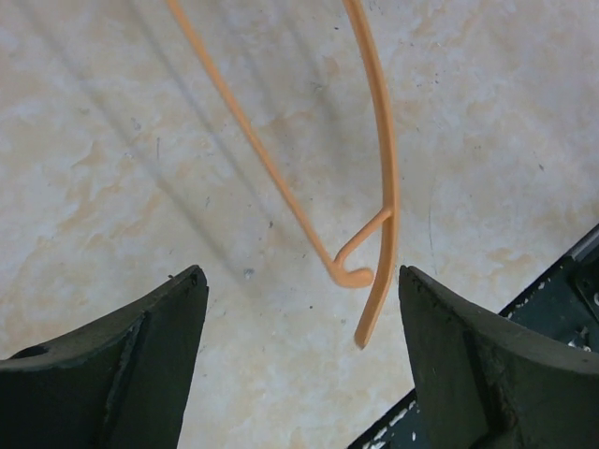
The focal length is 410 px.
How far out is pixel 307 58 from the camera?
0.356 m

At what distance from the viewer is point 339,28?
36.7 centimetres

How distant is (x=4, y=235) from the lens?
0.931 feet

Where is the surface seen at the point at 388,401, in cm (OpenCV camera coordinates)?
(7.6, 15.2, 34.4)

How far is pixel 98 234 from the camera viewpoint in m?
0.300

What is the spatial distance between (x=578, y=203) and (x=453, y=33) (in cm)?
22.0

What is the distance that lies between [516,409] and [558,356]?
0.040 ft

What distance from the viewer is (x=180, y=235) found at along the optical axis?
0.315 m

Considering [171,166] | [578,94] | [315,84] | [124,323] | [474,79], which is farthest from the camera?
[578,94]

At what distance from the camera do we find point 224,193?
0.326m

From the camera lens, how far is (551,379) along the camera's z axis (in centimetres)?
5.8

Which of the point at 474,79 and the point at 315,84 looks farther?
the point at 474,79

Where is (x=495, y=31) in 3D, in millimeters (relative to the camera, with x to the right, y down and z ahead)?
(203, -200, 413)

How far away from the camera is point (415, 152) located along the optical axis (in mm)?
374

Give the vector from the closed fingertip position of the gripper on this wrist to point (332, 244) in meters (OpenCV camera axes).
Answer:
(0.027, -0.002, 0.196)

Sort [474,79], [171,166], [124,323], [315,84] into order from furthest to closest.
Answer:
[474,79], [315,84], [171,166], [124,323]

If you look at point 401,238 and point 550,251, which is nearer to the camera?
point 401,238

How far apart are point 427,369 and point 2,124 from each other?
1.072ft

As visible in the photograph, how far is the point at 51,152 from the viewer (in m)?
0.297

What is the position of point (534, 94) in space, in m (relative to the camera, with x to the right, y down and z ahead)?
(0.247, -0.137, 0.418)

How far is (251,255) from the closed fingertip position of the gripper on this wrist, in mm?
182

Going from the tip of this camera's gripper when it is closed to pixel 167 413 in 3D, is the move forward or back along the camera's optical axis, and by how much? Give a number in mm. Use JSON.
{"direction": "back", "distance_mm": 43}

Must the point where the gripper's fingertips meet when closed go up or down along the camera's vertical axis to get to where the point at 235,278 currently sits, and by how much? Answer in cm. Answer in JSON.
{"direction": "down", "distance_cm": 2.3}

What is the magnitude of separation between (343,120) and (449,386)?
0.293m

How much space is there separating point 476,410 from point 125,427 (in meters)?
0.072

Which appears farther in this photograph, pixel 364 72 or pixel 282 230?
pixel 364 72
